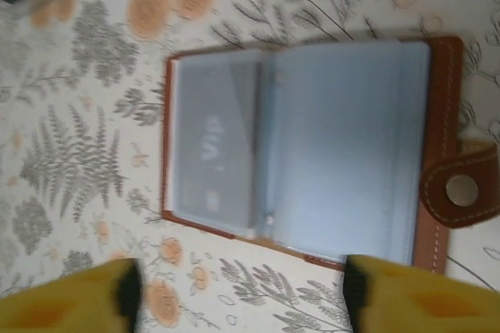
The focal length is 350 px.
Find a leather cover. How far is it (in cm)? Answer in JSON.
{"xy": [442, 210], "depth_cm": 10.8}
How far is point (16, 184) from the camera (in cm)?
34.7
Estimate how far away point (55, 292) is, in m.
0.071
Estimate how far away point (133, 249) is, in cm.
24.8
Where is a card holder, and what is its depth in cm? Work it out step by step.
Position in the image: (268, 95)
Endpoints: (323, 45), (335, 268)
Size in the image = sqrt((335 - 323)^2 + (268 - 45)^2) = 223 px
True size ≈ 10.3 cm
Depth = focal length * true size / size in the image = 350 * 10.3 / 223 = 16.2 cm
